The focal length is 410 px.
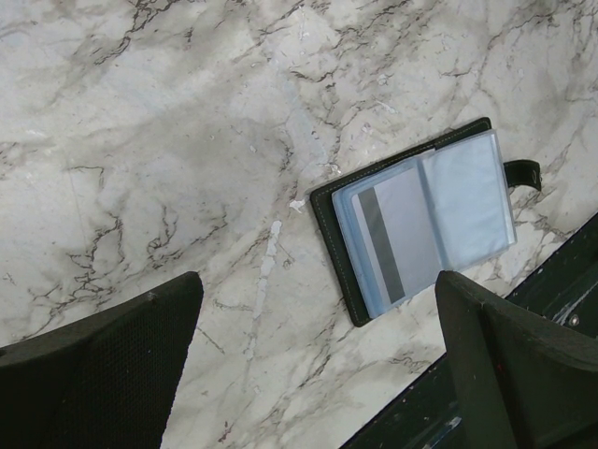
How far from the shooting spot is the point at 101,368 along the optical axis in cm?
8.9

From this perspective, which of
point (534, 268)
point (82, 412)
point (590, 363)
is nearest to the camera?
point (590, 363)

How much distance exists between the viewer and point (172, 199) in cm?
23.1

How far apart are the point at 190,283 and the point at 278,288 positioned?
0.406 ft

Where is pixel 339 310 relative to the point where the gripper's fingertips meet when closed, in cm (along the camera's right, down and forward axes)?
(2.1, 3.9, 13.1)

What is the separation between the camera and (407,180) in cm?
27.1

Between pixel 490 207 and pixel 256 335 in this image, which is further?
pixel 490 207

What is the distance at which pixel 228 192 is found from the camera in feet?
0.791

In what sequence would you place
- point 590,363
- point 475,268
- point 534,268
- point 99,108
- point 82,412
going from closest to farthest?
point 590,363, point 82,412, point 99,108, point 475,268, point 534,268

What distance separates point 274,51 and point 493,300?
192 millimetres

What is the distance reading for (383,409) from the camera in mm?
310

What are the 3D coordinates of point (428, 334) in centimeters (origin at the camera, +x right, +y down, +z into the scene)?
(10.3, 8.8, 31.3)

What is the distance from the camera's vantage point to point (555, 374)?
0.067 metres

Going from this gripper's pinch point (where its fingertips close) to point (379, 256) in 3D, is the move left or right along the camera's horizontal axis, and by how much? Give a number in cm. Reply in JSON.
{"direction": "right", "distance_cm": 4.8}

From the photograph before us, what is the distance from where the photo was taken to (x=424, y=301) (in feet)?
1.004

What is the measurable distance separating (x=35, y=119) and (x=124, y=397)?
6.40 inches

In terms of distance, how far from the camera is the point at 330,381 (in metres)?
0.287

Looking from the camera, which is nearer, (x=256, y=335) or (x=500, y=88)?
(x=256, y=335)

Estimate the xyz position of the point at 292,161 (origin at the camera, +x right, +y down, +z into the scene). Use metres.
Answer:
(-0.003, -0.039, 0.252)

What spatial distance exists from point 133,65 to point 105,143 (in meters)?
0.042

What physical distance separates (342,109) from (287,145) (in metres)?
0.044

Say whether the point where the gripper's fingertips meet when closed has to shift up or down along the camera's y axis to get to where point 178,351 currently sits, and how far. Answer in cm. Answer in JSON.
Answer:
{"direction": "down", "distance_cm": 2.0}

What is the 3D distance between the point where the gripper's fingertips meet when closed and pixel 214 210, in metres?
0.111

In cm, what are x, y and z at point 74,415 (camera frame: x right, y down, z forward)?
(-4.3, 3.6, 8.1)

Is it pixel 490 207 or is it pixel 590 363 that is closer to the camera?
pixel 590 363

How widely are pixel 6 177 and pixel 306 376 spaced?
20.6 cm

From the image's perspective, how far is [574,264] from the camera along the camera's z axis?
366 mm
